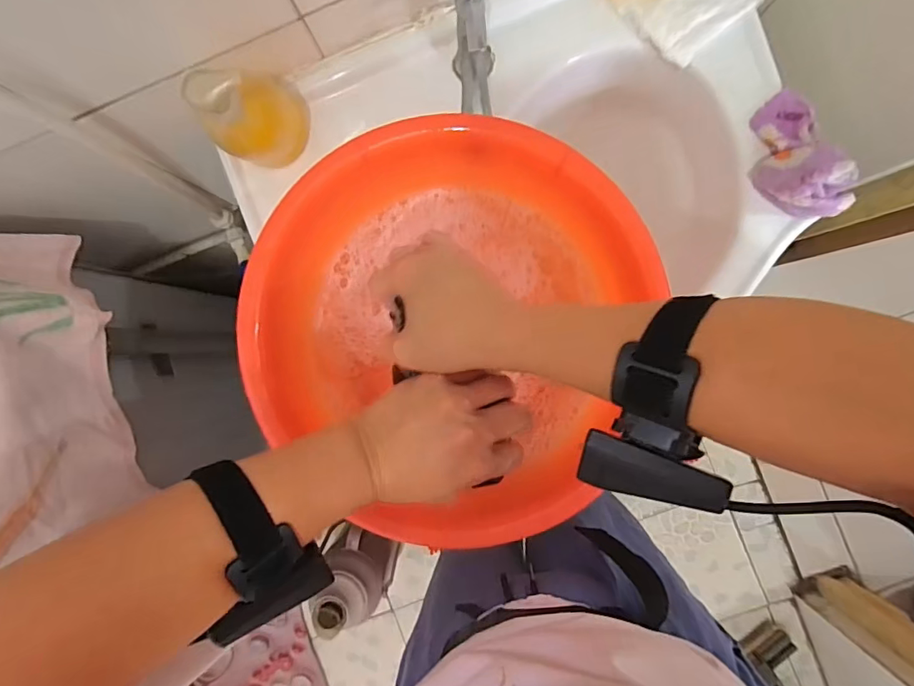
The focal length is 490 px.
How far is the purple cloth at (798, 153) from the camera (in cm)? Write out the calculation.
Edges: (758, 108), (841, 213)
Real size: about 13.6 cm
Size in pixels = sqrt((841 - 758)^2 + (213 - 108)^2) = 134 px
Depth = focal length * real size / size in pixels = 490 * 13.6 / 134 = 49.7 cm
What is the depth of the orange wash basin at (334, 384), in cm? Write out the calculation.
Edges: (238, 297), (666, 297)
Real size: about 40.8 cm
Size in pixels = 666 - 238 = 428 px
Depth = focal length * real size / size in pixels = 490 * 40.8 / 428 = 46.7 cm
